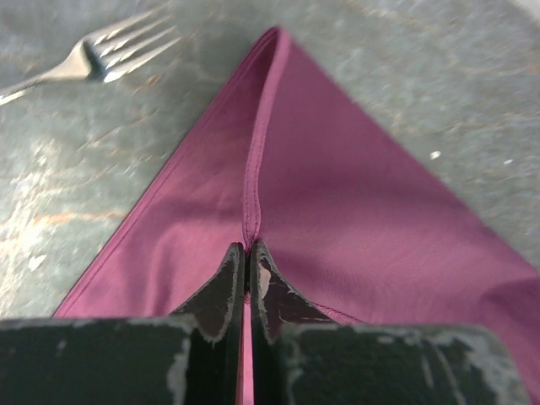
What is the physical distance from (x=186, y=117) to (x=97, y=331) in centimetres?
22.1

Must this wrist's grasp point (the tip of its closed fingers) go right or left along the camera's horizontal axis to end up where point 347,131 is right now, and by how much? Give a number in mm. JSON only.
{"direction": "right", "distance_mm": 68}

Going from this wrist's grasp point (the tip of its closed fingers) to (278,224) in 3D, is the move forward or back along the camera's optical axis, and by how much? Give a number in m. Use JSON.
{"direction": "forward", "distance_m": 0.118}

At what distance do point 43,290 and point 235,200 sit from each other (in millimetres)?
139

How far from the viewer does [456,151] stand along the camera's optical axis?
1.121ft

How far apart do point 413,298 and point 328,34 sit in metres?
0.248

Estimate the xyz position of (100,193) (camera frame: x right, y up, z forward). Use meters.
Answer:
(-0.109, 0.006, 0.228)

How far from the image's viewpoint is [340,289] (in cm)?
31.5

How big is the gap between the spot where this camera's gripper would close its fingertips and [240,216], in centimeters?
11.2

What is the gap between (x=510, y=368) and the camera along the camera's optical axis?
0.105ft

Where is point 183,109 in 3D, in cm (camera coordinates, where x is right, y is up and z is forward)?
(-5.7, 6.1, 23.7)

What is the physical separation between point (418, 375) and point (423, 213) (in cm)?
32.6

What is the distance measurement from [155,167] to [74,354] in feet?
0.718

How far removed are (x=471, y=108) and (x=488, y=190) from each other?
88 mm

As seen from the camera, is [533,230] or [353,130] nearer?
[353,130]

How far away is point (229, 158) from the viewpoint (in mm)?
252

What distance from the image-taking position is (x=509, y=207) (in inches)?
15.34

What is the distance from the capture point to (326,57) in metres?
0.270

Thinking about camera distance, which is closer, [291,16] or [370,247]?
[291,16]

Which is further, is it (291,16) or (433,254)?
(433,254)

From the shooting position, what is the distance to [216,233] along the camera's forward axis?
10.14 inches

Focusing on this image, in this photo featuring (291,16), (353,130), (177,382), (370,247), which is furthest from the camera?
(370,247)

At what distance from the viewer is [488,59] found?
0.333m

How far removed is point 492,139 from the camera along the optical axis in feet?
1.171

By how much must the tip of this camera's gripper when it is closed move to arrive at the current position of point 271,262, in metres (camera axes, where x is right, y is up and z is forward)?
(0.009, 0.000, -0.033)

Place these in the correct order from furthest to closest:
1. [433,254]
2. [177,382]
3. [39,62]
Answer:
1. [433,254]
2. [39,62]
3. [177,382]

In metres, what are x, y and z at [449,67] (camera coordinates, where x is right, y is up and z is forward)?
(0.153, 0.116, 0.317)
